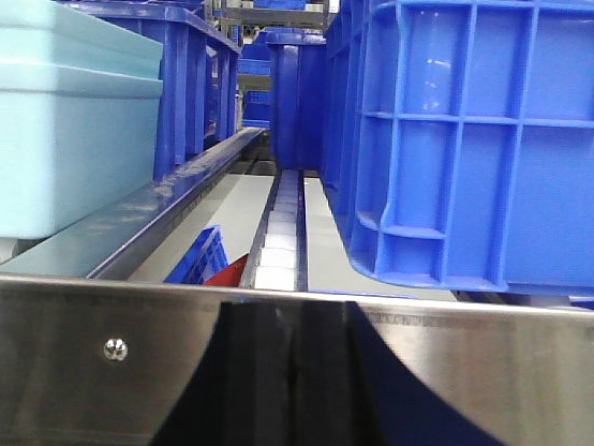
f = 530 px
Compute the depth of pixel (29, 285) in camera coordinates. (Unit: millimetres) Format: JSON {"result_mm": 192}
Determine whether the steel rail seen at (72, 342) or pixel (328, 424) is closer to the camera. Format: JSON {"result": "pixel (328, 424)"}
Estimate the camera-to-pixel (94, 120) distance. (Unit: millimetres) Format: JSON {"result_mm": 361}
